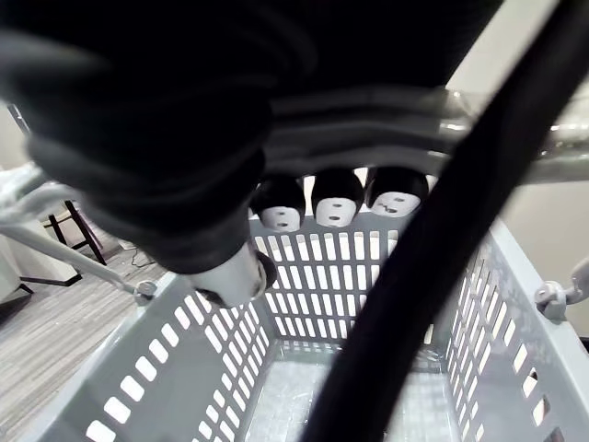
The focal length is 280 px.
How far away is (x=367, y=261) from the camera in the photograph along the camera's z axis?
0.279m

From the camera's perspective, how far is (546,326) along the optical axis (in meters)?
0.120

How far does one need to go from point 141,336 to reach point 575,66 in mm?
232

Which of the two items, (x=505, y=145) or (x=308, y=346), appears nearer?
(x=505, y=145)

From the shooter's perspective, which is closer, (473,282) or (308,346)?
(473,282)

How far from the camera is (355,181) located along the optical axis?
92mm

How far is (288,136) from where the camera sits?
76mm

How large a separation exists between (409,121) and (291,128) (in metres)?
0.031

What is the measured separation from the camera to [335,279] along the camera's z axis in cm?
30.3

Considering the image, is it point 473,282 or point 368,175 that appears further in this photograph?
point 473,282

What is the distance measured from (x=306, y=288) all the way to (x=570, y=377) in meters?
0.232

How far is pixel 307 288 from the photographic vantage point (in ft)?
1.037

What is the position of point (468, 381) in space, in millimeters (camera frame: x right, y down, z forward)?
(150, 123, 227)

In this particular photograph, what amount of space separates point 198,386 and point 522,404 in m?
0.228

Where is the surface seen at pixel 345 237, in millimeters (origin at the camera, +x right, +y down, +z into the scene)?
(59, 5, 280)

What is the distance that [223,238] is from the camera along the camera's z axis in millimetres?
70

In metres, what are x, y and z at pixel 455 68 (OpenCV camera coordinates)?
(0.041, -0.040, 0.067)

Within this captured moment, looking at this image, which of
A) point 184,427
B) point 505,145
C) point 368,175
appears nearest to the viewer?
point 505,145

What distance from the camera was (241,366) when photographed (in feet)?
1.002

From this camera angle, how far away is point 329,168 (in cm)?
8.9

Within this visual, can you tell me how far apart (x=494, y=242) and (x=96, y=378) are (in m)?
0.254

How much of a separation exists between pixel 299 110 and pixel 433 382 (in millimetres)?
342

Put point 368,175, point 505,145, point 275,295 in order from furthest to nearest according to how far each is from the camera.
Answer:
1. point 275,295
2. point 368,175
3. point 505,145
